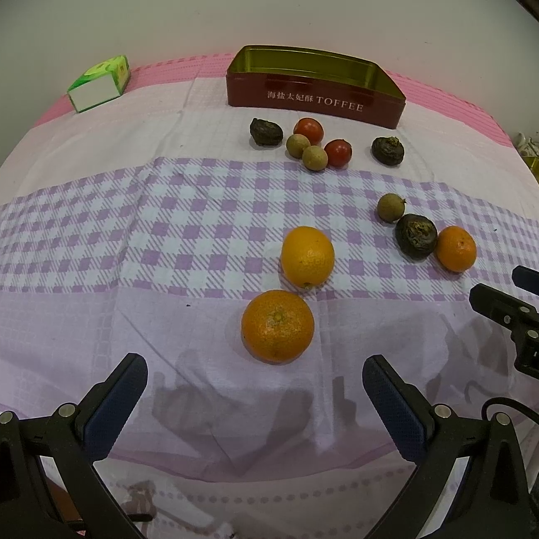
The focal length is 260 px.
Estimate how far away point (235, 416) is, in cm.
13.6
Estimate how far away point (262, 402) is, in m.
0.140
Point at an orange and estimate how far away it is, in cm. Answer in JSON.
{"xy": [277, 321], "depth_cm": 12.8}
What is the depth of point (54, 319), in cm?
16.3
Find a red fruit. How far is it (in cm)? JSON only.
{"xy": [339, 150], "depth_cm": 20.4}
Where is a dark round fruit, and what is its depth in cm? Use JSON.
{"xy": [415, 231], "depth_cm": 16.7}
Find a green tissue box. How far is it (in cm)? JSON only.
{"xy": [90, 92], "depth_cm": 28.7}
